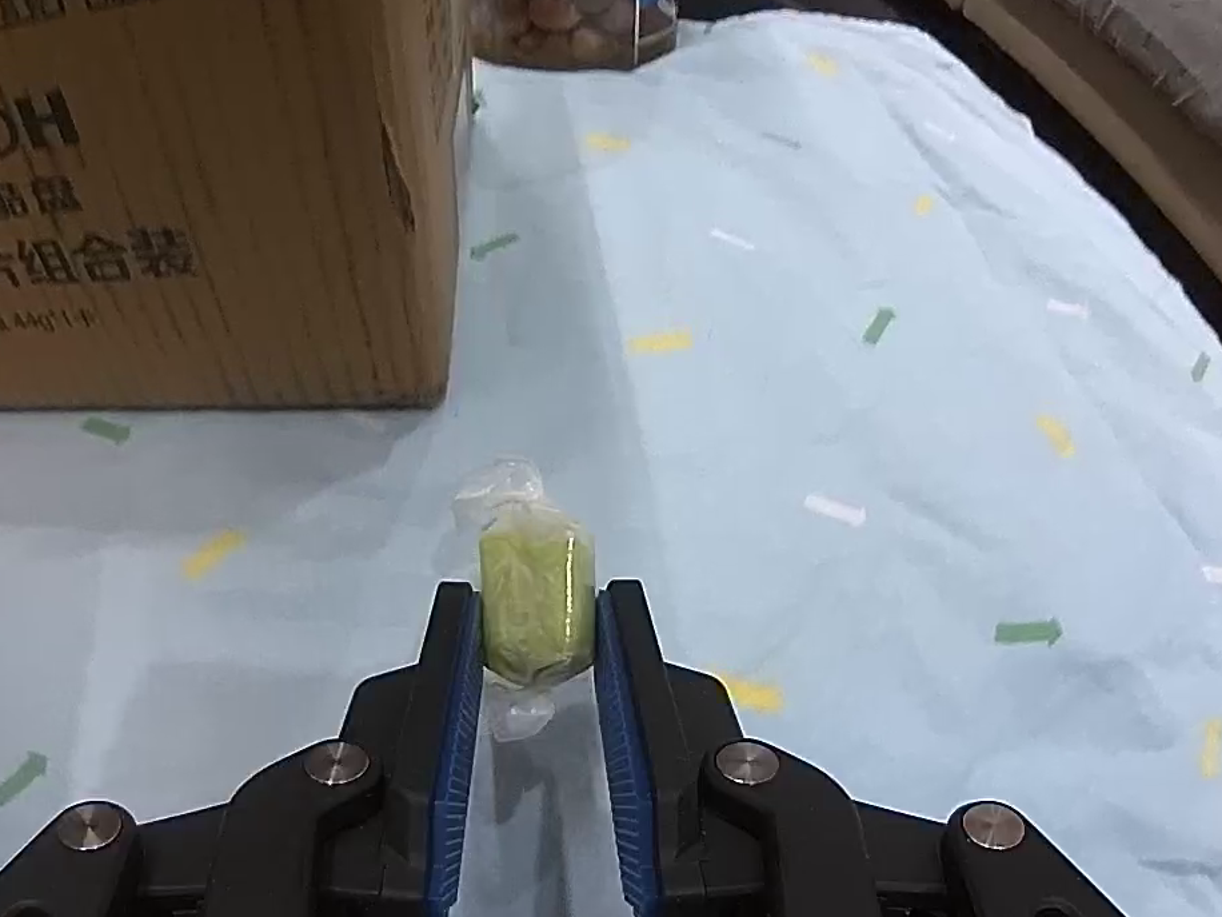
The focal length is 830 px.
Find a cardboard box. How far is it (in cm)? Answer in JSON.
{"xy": [83, 88], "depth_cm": 12.6}
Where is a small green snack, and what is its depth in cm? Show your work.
Location: (535, 570)
Edges: (533, 504), (543, 684)
Apparent size = √((543 − 533)² + (684 − 504)²) = 180 px
Actual size ≈ 2.7 cm
Depth = focal length × actual size / apparent size = 830 × 2.7 / 180 = 12.4 cm
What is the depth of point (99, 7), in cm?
11.4
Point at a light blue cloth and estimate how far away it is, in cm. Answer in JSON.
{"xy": [839, 365], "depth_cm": 20.3}
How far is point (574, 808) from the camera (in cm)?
13.1
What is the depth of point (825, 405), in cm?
19.4
